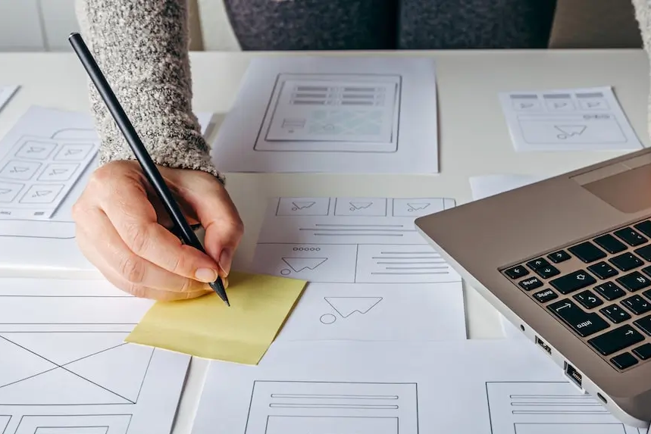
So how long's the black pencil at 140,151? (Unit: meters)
Approximately 0.169 m.
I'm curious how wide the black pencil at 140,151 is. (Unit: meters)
That'd be about 0.006 m.
